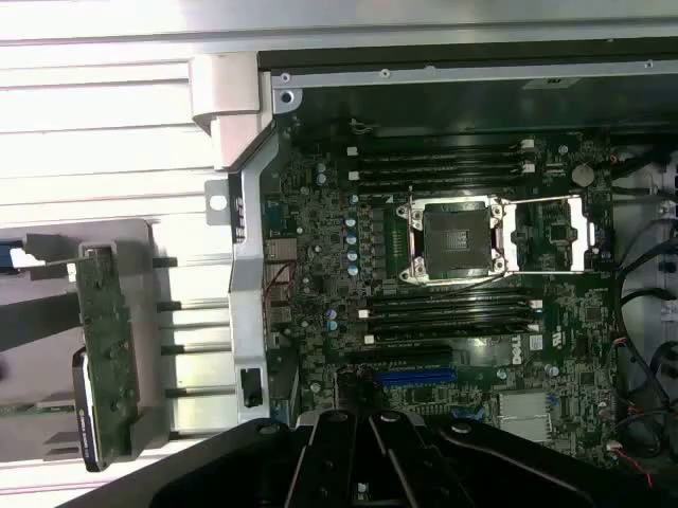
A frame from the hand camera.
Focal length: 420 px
Q: Estimate how far from the lens the point at <186, 385> is. (in millimeters)
A: Around 377 millimeters.
Q: What's the distance to the point at <649, 52> from the camera position? (in millimeters)
A: I'd estimate 211 millimeters.
Q: depth of the point at <32, 385>
(in millimeters)
A: Approximately 367 millimeters.
